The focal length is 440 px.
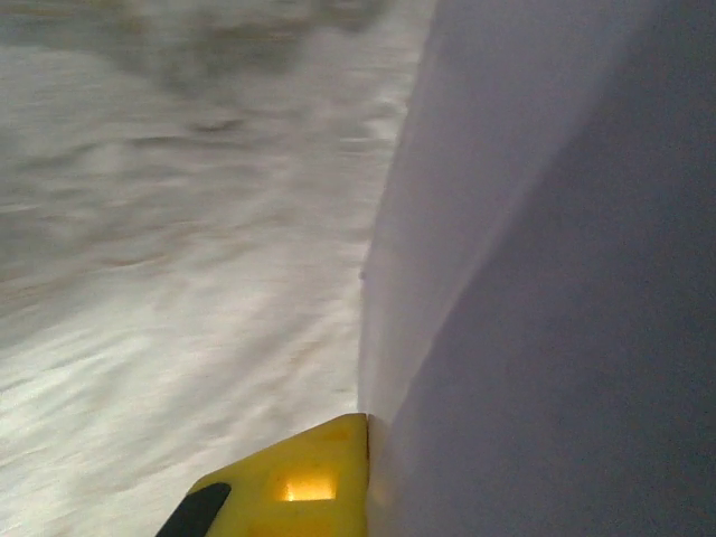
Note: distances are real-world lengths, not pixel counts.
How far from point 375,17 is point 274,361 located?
12.45 inches

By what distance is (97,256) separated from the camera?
26.3 centimetres

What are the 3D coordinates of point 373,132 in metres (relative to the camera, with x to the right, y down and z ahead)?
(0.009, -0.126, 0.405)

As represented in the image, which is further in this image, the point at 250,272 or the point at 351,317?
the point at 351,317

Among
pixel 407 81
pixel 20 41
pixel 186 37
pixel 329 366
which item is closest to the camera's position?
pixel 20 41

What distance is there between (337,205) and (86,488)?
26.9cm

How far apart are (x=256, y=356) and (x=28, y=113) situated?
0.211m

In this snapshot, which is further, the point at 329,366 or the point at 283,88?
the point at 329,366

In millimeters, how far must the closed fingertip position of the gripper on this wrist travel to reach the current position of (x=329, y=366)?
310

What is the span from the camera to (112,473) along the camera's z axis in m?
0.280

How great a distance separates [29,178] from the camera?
0.237m

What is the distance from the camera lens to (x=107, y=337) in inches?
10.66

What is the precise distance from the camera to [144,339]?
286 millimetres

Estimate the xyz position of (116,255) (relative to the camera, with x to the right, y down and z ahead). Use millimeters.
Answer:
(-153, -8, 270)

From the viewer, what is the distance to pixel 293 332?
0.366m

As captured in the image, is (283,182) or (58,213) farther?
(283,182)

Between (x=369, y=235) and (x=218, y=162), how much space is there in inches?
6.19

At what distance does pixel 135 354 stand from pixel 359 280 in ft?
0.650

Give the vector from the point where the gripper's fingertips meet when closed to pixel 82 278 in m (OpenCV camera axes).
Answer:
(-0.168, -0.030, 0.165)

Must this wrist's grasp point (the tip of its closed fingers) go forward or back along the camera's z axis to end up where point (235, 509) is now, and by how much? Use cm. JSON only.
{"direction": "back", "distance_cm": 3.6}

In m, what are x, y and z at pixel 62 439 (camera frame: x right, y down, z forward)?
(-0.180, 0.101, 0.259)

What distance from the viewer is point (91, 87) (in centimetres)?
25.2

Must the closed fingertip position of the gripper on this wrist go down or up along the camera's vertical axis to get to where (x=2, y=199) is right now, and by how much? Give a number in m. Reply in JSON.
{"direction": "up", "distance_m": 0.072}

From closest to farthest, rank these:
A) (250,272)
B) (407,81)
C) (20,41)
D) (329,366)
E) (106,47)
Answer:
1. (20,41)
2. (106,47)
3. (250,272)
4. (329,366)
5. (407,81)

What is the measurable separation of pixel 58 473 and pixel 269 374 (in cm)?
14.6

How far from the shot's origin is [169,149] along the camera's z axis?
28.5 cm

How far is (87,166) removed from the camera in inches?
10.03
